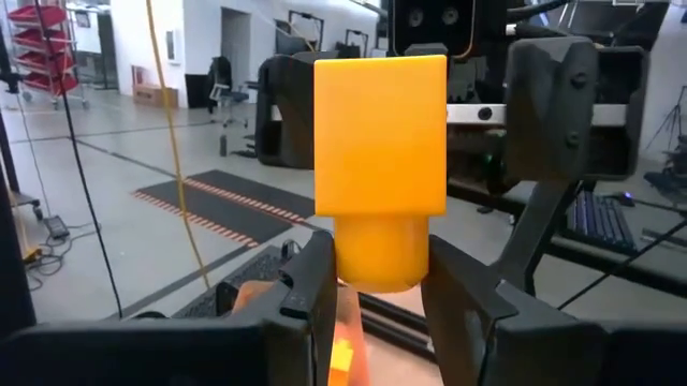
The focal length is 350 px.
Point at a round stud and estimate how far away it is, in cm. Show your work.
Location: (375, 257)
Opposite edges: (381, 214), (381, 292)
Apparent span = 292 - 214 = 78 px
Actual span ≈ 1.9 cm
Depth = focal length × actual span / apparent span = 350 × 1.9 / 78 = 8.5 cm
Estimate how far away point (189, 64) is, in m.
5.642
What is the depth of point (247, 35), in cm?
542.5
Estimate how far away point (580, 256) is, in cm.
81.1
